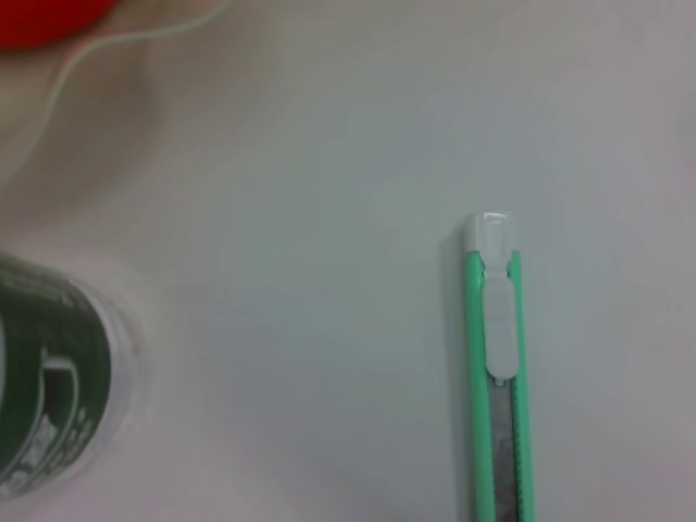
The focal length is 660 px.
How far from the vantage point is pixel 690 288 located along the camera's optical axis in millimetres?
198

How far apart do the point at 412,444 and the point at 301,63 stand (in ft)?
0.401

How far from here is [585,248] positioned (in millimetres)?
200

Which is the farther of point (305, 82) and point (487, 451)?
point (305, 82)

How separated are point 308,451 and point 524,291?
3.11 inches

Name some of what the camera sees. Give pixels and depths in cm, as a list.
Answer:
- bottle (44, 381): 13.3 cm
- green art knife (499, 371): 18.3 cm

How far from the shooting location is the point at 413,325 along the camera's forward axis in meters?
0.197

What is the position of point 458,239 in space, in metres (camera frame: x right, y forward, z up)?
(0.036, 0.201, 0.007)

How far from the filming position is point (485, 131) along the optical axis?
20.7 cm

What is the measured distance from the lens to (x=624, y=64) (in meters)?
0.210

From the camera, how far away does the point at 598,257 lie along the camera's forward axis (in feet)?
0.654

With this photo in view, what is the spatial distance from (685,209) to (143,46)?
176 mm

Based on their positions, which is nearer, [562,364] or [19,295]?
[19,295]

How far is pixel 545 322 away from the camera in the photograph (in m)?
0.196

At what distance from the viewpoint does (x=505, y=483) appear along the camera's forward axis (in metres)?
0.181

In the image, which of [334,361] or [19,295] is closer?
[19,295]

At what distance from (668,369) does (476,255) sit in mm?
65

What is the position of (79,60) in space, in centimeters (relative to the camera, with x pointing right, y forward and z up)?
(-8.2, 21.0, 6.4)
